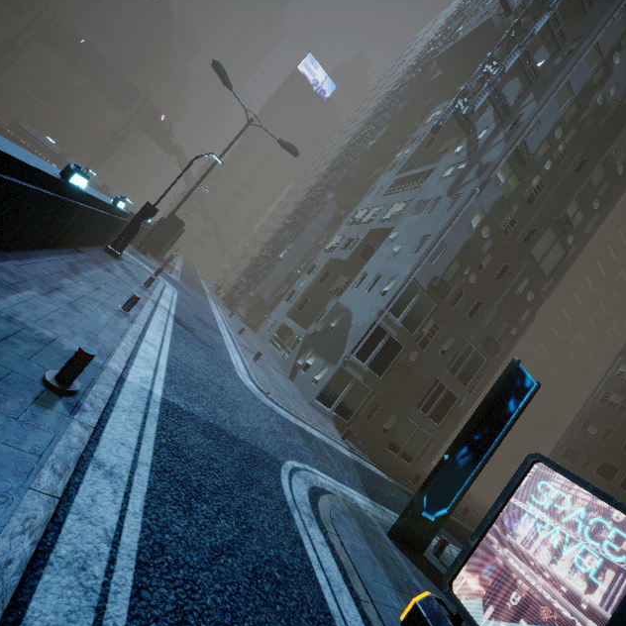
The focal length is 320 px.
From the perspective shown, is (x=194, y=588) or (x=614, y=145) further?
(x=614, y=145)

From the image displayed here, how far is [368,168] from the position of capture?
32314mm

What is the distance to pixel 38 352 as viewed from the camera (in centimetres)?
472

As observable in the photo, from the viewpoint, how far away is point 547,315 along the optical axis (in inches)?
1805

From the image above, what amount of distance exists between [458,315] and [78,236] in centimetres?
2019

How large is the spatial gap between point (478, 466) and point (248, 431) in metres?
6.11

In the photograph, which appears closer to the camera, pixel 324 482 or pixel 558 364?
pixel 324 482

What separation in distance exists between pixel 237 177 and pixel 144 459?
265 ft

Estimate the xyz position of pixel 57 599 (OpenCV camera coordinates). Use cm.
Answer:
(-189, 212, 235)

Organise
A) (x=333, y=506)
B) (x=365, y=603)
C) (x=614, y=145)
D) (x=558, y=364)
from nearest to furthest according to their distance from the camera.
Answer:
(x=365, y=603) < (x=333, y=506) < (x=614, y=145) < (x=558, y=364)

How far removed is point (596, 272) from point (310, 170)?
50320mm

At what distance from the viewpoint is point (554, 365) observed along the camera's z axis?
47946mm

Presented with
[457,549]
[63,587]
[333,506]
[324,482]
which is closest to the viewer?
[63,587]

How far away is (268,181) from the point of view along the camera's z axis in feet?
258

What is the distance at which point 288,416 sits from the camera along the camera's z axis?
11377 millimetres

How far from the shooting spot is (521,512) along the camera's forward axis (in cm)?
2753

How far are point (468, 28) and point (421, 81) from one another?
8.97m

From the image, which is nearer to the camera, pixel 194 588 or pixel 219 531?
pixel 194 588

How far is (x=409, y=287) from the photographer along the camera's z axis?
17.1m

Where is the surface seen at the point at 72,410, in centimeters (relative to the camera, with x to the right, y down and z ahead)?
(-316, 128, 415)

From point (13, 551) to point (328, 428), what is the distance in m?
12.4

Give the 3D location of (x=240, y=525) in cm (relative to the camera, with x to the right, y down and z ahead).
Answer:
(-102, 298, 445)

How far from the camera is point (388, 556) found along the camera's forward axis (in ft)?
22.3
